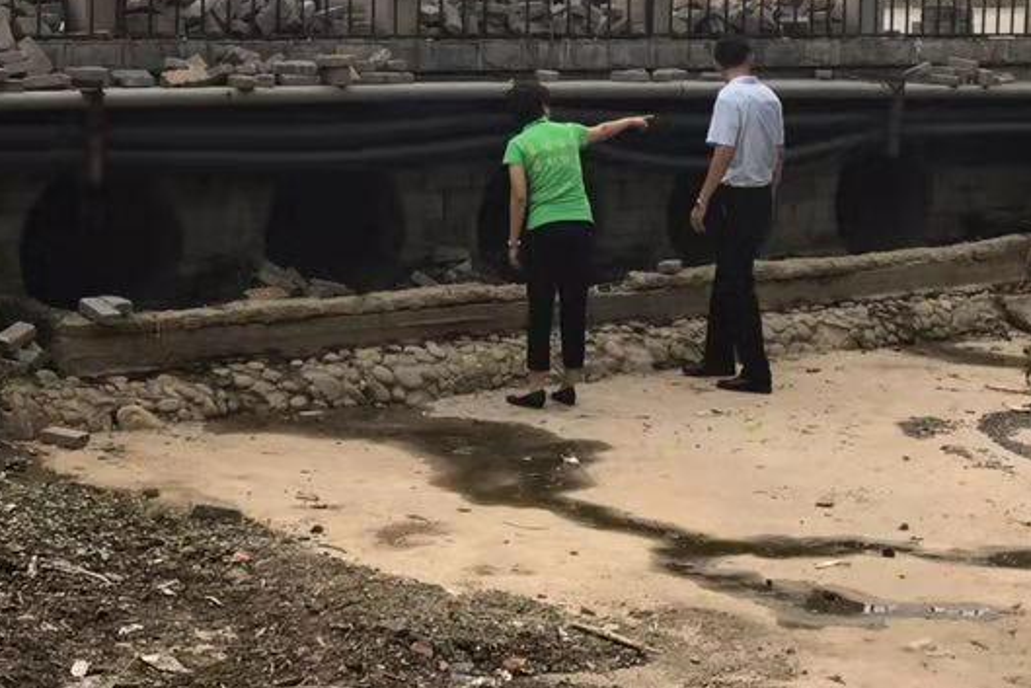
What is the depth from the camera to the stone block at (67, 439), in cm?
798.4
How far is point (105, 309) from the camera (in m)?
8.992
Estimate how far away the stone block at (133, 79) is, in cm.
958.6
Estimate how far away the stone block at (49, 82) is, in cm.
921.9
